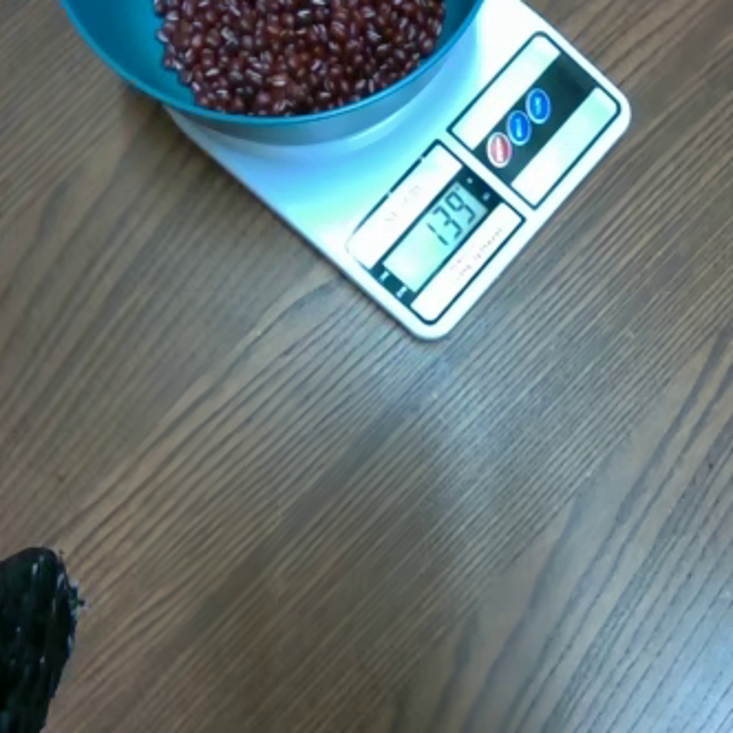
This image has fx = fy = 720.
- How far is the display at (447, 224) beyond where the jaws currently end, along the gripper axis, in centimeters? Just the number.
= 25
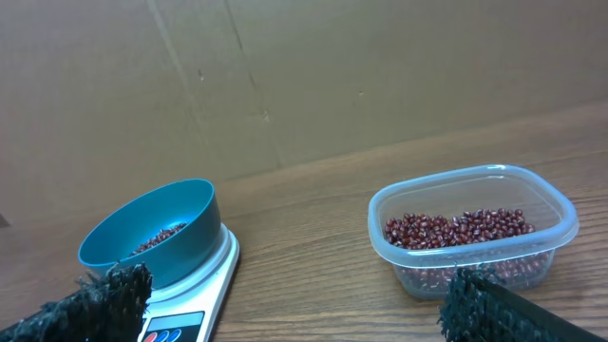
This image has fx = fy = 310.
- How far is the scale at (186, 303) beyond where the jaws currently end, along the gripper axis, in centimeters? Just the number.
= 18
